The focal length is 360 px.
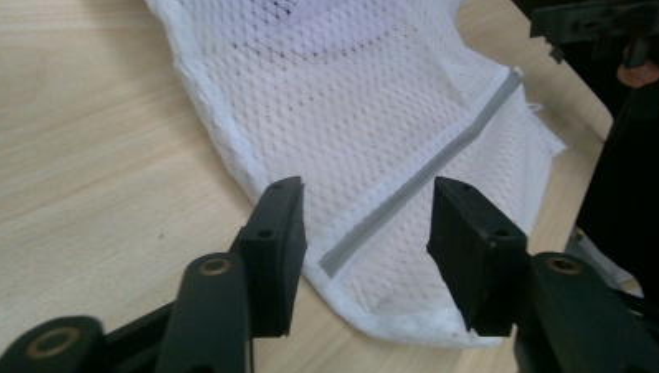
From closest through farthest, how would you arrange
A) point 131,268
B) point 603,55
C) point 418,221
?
point 131,268, point 418,221, point 603,55

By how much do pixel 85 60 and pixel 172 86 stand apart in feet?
0.118

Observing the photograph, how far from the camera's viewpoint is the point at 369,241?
185 millimetres

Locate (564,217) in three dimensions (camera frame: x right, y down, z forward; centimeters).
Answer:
(20.3, 2.6, 30.6)

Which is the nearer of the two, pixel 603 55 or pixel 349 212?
pixel 349 212

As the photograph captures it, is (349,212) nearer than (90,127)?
No

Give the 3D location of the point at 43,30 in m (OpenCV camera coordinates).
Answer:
(-0.122, -0.067, 0.154)

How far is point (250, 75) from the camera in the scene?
0.184 metres

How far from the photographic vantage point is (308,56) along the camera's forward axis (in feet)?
0.678

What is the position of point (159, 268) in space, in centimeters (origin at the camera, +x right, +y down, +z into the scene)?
(-6.4, 3.1, 13.6)

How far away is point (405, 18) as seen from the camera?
0.867 feet

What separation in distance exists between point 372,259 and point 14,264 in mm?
140

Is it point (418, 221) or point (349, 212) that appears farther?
point (418, 221)

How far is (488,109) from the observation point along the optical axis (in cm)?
28.3

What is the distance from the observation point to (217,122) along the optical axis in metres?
0.160

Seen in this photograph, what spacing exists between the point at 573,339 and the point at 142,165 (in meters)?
0.153

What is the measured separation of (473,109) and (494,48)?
0.550 ft

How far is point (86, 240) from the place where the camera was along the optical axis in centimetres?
12.8

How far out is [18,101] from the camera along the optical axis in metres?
0.137

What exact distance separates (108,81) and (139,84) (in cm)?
1.2

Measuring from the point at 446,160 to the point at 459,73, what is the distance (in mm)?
91

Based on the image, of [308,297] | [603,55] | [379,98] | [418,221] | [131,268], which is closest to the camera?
[131,268]

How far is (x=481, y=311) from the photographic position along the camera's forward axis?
7.5cm
